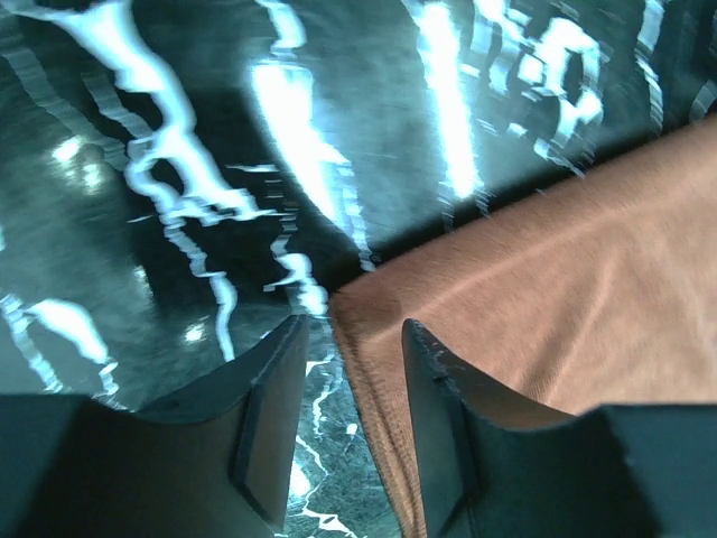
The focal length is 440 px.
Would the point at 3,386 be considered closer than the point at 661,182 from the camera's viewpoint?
Yes

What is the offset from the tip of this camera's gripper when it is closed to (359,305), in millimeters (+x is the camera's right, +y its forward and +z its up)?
(1, 10, 8)

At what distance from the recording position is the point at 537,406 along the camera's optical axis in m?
0.075

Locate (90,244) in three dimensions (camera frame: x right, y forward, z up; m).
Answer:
(-0.075, 0.120, 0.008)

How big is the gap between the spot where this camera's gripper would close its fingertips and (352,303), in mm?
13

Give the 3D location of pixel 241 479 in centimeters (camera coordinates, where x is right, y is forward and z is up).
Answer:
(-1.8, 6.7, -3.2)

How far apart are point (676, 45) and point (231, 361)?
0.657 feet

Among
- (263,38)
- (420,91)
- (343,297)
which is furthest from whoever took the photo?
(343,297)

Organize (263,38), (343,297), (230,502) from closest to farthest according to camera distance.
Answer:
(230,502), (263,38), (343,297)

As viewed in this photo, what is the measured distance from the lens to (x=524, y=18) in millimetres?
139

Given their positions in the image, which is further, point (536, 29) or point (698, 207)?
point (698, 207)

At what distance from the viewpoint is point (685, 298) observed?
0.262 metres

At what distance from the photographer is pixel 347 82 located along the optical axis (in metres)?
0.127

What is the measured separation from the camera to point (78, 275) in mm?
122

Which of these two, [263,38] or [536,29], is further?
[536,29]

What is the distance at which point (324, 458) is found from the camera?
0.203 m

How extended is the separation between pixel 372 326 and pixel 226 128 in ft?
0.277

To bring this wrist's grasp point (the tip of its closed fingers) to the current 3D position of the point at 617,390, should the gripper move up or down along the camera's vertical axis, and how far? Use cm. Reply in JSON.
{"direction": "down", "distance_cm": 5.8}

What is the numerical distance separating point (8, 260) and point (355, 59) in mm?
109

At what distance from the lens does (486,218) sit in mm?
172

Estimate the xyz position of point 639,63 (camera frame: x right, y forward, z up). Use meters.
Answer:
(0.107, 0.166, 0.081)

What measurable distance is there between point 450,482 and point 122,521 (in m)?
0.047

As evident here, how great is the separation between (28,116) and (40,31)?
19mm

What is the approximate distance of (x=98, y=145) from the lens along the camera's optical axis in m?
0.110

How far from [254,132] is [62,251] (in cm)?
6.2

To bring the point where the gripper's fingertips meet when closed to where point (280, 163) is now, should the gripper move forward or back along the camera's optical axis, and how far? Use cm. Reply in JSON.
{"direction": "back", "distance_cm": 1.9}

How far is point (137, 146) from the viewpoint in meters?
0.113
